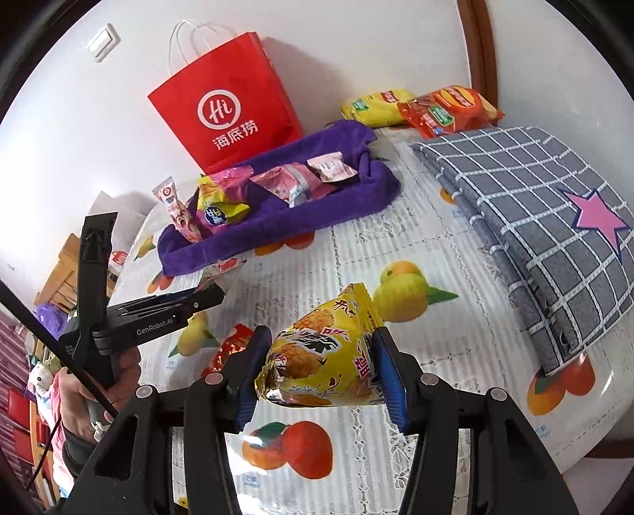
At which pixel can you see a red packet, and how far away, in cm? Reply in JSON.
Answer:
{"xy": [234, 345], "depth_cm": 21.3}

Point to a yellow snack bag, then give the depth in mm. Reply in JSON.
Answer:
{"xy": [325, 357], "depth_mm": 91}

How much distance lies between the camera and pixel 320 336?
9.9cm

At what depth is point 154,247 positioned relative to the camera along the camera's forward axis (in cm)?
44.4

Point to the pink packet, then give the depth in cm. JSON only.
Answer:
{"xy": [220, 269], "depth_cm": 23.8}

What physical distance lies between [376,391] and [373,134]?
32.5 cm

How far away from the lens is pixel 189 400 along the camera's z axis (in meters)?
0.061

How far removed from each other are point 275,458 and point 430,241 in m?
0.252

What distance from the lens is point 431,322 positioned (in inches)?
7.34

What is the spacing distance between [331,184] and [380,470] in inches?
12.61

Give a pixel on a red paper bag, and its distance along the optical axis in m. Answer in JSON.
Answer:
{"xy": [234, 111], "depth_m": 0.361}

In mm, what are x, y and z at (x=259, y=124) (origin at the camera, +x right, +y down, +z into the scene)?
(-118, -276, 394)

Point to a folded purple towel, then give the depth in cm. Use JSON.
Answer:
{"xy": [337, 202], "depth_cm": 27.0}

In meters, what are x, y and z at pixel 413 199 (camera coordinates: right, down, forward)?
(0.112, -0.086, 0.274)

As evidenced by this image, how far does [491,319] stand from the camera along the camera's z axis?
0.166 metres

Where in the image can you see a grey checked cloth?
[547, 222]

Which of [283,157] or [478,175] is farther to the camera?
[283,157]

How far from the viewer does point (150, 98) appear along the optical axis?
0.291 meters

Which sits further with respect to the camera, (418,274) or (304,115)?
(304,115)

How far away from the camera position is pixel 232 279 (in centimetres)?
24.1

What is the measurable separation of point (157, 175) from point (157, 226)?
180 millimetres

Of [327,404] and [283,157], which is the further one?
[283,157]

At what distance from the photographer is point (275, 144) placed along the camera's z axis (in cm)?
43.6
